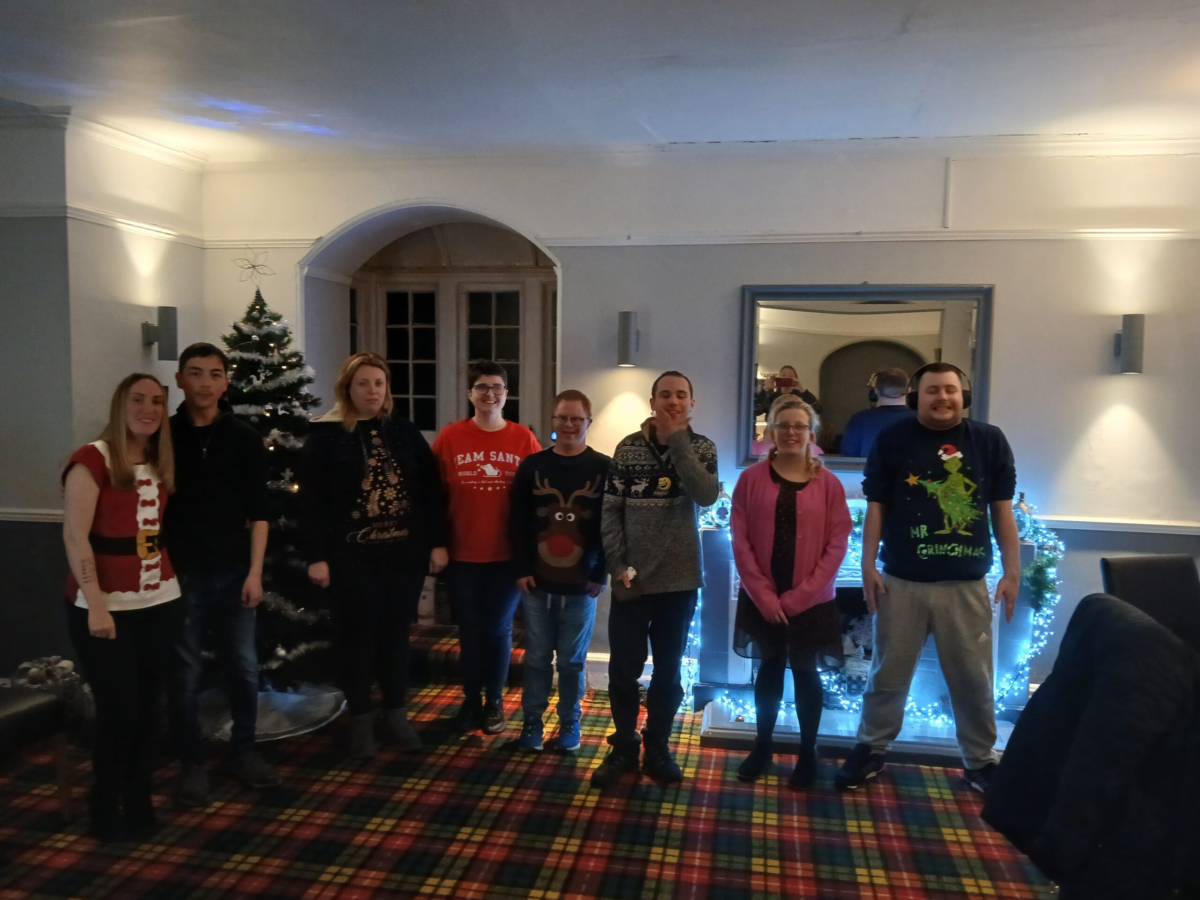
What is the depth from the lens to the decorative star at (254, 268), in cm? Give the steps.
Edge pixels: (239, 279), (270, 267)
Real size parallel to the image plane: about 14.8 cm
Apparent size = sqrt((270 - 239)^2 + (279 - 267)^2) = 33 px
Focal length: about 900 px
Distance from the camera = focal length * real size / apparent size = 900 * 14.8 / 33 = 403.6 cm
